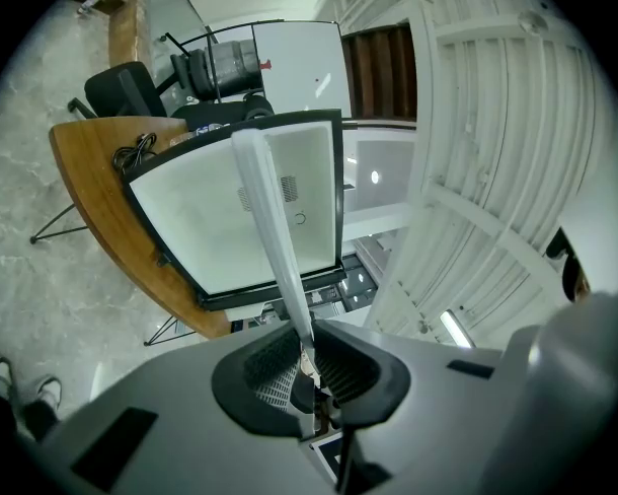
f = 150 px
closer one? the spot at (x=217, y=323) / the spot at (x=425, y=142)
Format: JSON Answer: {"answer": "spot at (x=217, y=323)"}
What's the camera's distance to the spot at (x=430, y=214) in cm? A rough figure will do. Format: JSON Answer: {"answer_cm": 166}
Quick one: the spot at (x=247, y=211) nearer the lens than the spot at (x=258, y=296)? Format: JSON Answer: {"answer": false}
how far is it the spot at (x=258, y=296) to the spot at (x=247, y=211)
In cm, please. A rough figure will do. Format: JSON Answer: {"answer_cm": 29}
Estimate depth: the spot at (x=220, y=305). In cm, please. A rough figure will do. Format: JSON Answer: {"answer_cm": 42}
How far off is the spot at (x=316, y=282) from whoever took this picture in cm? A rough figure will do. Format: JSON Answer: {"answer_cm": 44}
